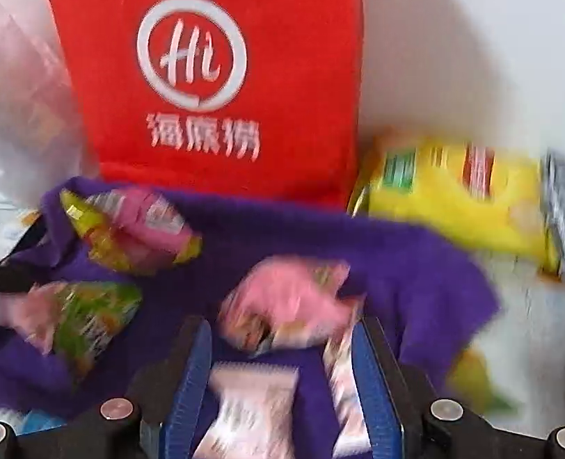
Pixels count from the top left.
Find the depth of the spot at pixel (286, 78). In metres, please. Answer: 0.266m.
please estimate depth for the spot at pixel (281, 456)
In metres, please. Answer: 0.214m.
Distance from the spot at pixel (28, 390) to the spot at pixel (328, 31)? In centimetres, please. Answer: 29.3cm.
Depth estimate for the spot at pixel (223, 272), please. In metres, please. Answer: 0.329m.
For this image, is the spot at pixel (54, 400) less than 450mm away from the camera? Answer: Yes.
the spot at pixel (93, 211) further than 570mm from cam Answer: No.
